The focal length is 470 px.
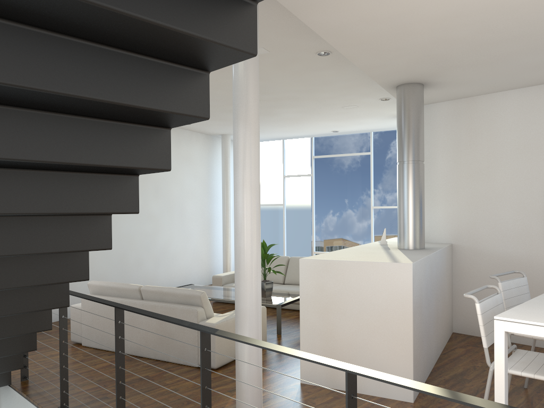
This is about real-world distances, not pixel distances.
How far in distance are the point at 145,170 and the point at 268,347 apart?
2.66ft

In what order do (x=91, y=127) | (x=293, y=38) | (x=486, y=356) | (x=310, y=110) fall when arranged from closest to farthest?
(x=91, y=127), (x=486, y=356), (x=293, y=38), (x=310, y=110)

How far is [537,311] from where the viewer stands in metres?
2.01

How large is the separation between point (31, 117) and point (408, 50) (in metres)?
2.39

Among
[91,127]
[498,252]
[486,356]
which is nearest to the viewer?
[91,127]

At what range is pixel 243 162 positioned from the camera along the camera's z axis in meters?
2.56

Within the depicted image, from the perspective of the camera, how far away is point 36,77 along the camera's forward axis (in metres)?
1.25

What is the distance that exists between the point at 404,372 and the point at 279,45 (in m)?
2.44

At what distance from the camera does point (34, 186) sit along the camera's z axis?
1714 millimetres

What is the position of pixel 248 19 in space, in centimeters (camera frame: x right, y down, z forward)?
(-7, -61, 147)

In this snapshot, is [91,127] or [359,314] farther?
[359,314]

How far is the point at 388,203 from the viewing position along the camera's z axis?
7350 millimetres

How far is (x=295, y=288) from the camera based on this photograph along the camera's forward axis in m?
5.64

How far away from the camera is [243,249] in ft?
8.41

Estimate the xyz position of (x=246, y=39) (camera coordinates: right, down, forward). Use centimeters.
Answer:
(-8, -55, 146)

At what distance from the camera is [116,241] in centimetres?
585

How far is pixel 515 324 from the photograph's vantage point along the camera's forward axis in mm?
1859

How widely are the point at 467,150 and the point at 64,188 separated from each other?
369 cm

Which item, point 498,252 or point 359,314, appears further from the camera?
point 498,252

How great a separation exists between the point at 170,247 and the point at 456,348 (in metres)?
4.15

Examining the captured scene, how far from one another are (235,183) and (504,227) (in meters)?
2.74

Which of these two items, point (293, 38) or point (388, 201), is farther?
point (388, 201)

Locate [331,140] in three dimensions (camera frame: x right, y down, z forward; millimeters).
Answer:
(987, -1252, 7776)
